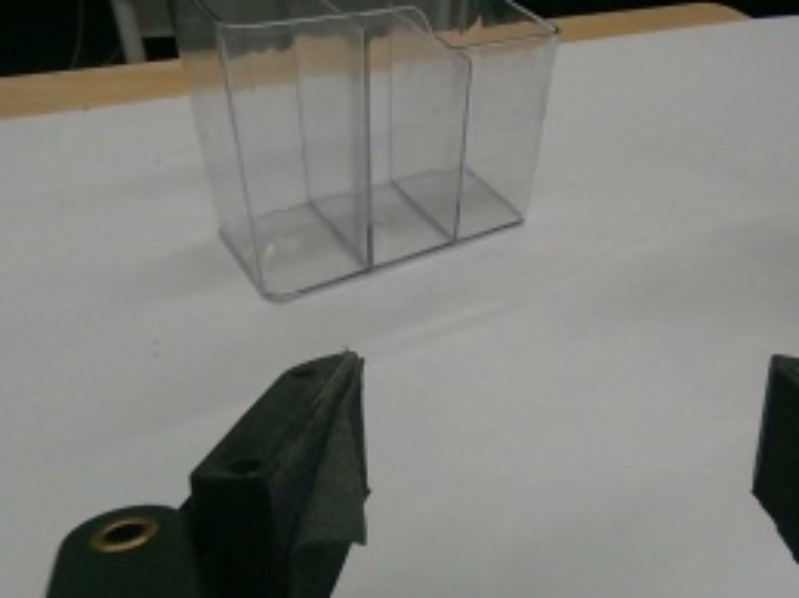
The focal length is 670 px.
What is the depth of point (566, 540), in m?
0.200
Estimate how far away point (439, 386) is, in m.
0.238
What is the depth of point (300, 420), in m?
0.079
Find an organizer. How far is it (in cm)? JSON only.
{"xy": [371, 100], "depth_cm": 22.3}
